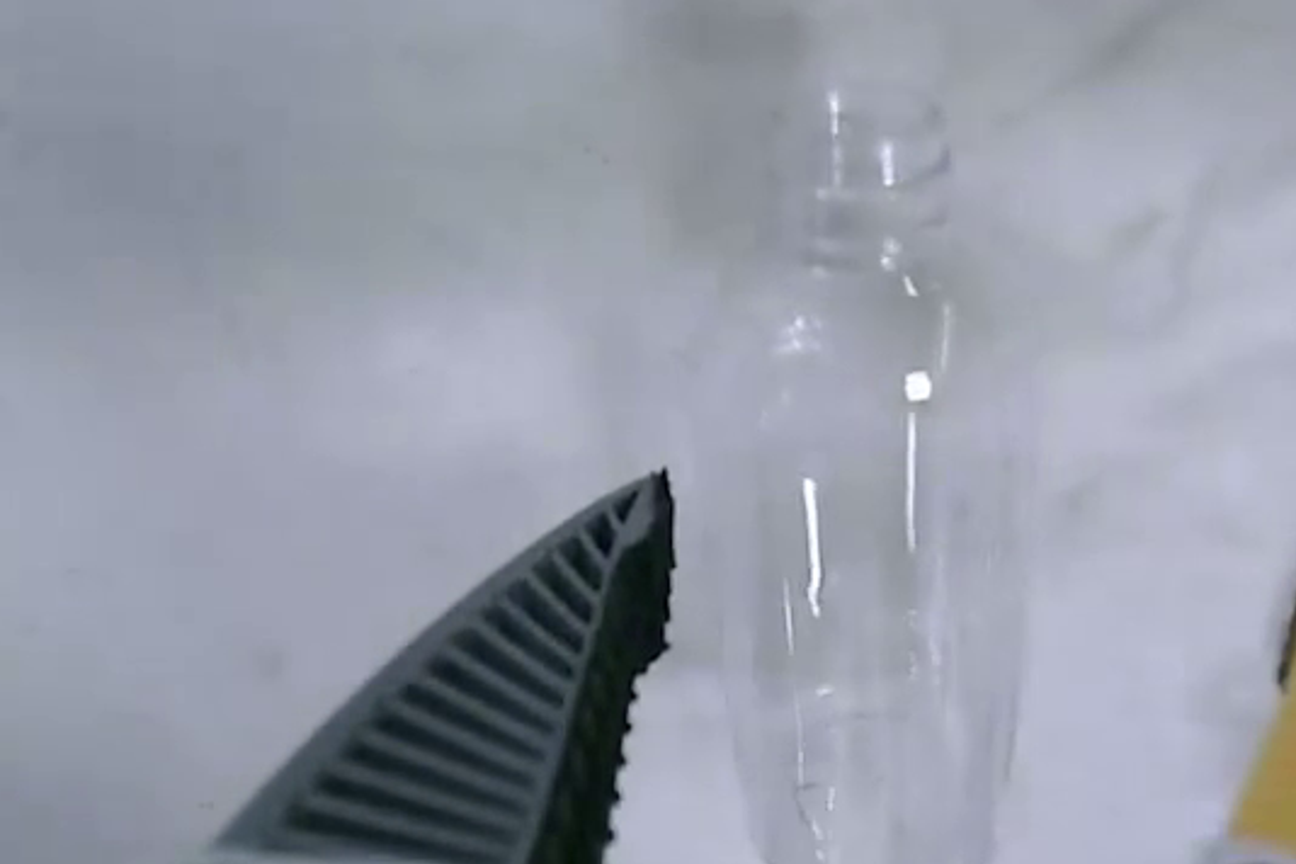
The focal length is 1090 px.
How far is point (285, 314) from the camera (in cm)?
15.3
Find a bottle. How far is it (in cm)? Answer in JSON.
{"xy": [862, 430], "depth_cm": 16.2}
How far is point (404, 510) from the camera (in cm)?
16.9
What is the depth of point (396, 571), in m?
0.175
